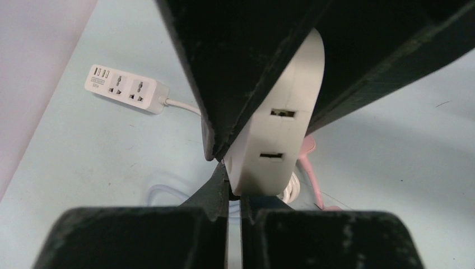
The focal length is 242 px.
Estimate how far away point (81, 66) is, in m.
0.486
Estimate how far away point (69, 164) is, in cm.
44.8
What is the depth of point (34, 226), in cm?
45.2
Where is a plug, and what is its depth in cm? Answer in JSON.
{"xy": [274, 140], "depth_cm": 6.7}
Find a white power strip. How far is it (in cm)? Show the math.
Pixel: (126, 87)
Edge pixels: (125, 103), (135, 75)
Size in pixels = sqrt((135 - 125)**2 + (103 - 75)**2) = 30 px
True size ~ 4.9 cm
Distance = focal length * true size / size in pixels = 242 * 4.9 / 30 = 39.5 cm
